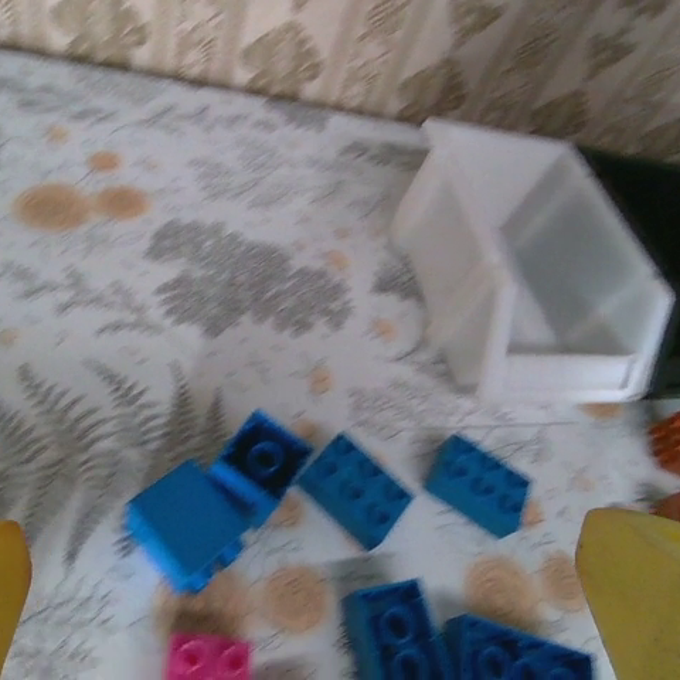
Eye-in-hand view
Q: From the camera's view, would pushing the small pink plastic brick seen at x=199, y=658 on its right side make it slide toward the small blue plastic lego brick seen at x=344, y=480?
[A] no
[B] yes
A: A
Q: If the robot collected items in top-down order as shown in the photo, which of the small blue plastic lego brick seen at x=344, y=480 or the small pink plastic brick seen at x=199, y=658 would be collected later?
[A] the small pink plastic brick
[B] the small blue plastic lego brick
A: A
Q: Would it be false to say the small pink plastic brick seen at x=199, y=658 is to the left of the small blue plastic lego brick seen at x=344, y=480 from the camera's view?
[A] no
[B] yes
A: A
